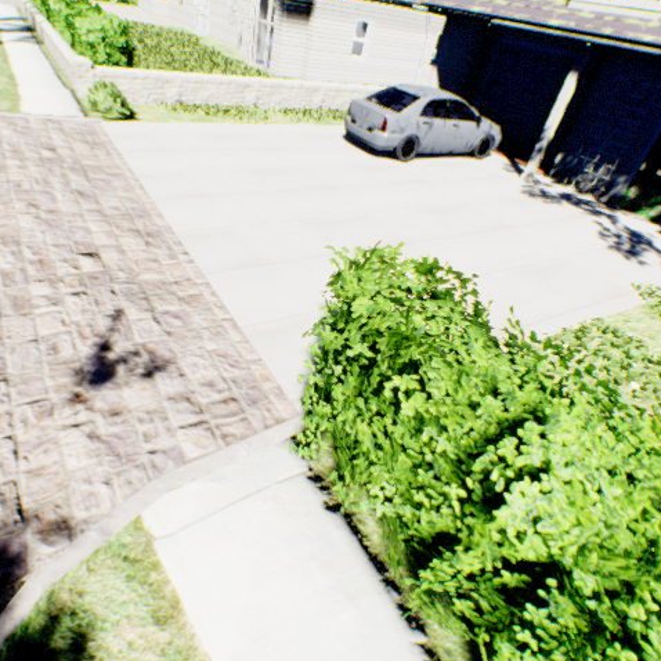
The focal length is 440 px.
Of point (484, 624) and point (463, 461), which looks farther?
point (484, 624)

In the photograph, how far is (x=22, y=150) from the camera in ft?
26.1

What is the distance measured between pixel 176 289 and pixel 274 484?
9.94 feet

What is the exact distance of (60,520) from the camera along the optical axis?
3.04 meters

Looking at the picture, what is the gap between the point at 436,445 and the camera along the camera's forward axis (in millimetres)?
2639

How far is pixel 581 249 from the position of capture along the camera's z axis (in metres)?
9.19

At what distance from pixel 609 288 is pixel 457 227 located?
280cm

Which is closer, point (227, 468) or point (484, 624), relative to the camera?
point (484, 624)

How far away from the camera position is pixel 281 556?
10.4 feet

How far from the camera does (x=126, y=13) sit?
30.1 meters

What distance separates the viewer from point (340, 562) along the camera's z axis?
322 centimetres

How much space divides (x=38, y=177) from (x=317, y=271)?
5139 mm

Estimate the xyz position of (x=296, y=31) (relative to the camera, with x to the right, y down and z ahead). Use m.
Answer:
(-1.51, -12.82, 18.65)

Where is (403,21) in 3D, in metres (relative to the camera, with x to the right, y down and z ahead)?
(3.28, -14.33, 20.56)

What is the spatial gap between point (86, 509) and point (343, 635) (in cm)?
199

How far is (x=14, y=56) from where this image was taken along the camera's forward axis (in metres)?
13.8

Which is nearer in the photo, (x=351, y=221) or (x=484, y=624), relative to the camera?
(x=484, y=624)

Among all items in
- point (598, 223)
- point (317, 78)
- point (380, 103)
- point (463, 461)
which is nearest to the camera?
point (463, 461)

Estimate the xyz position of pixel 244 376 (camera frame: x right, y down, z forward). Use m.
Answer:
(-0.92, 0.48, 4.57)

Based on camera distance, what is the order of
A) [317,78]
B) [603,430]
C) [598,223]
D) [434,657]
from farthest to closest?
[317,78]
[598,223]
[434,657]
[603,430]

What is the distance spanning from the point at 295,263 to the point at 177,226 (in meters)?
2.02

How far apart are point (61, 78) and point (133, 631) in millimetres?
15277

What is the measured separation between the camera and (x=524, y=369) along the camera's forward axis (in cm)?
295
